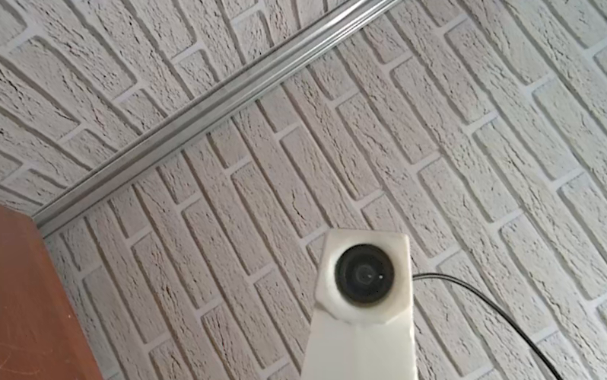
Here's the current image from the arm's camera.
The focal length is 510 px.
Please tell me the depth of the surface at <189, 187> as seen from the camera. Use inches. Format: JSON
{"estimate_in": 31.4}
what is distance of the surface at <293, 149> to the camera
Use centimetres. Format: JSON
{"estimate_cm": 79.2}
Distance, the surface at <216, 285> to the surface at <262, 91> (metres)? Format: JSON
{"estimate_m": 0.291}
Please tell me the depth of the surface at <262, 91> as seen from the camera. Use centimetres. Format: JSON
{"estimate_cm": 82.0}
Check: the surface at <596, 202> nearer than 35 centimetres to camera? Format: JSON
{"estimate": false}
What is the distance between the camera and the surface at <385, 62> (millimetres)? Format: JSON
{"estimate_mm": 808}
